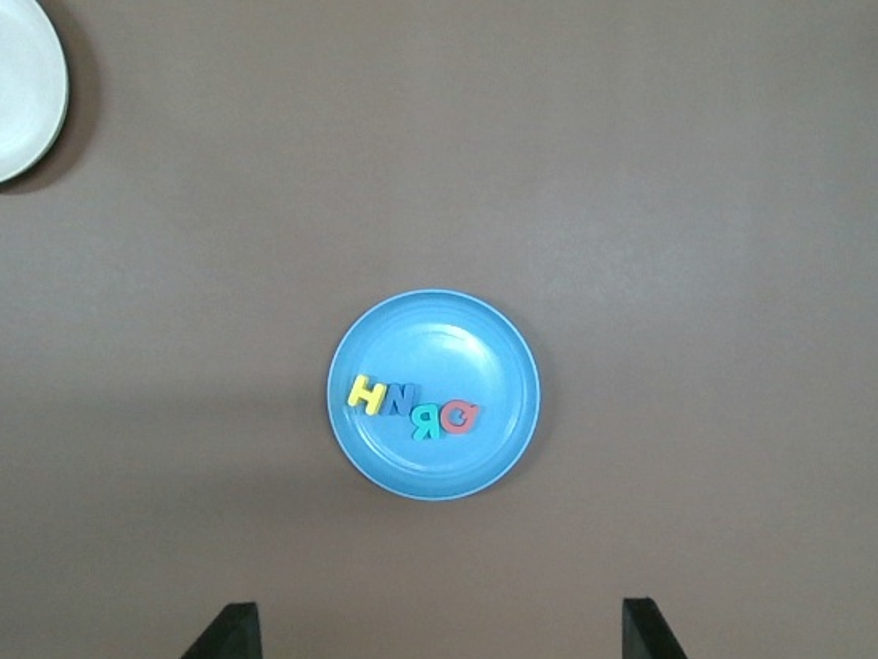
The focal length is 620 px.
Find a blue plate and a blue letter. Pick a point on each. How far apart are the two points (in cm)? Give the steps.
Blue plate: at (449, 335), depth ≈ 58.5 cm
Blue letter: at (403, 401), depth ≈ 59.0 cm
Gap across the image ≈ 7.7 cm
Depth gap = 59.0 − 58.5 = 0.5 cm
Total distance = √(gap across the image² + depth gap²) = √(7.7² + 0.5²) = 7.7 cm
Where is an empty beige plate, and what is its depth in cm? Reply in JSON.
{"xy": [3, 94], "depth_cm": 56.7}
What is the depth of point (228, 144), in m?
0.57
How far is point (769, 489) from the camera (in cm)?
60.4
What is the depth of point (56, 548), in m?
0.62
